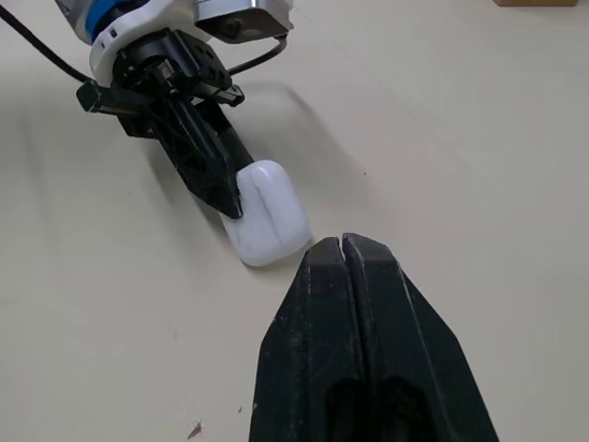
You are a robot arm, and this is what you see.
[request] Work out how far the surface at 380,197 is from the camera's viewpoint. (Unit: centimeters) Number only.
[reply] 26.8
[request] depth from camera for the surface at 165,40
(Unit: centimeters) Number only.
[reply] 21.0
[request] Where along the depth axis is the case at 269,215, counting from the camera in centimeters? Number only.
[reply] 22.1
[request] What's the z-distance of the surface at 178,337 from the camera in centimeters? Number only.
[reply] 19.7
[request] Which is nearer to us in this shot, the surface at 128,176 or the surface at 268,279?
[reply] surface at 268,279
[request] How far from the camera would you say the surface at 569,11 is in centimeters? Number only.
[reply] 50.3
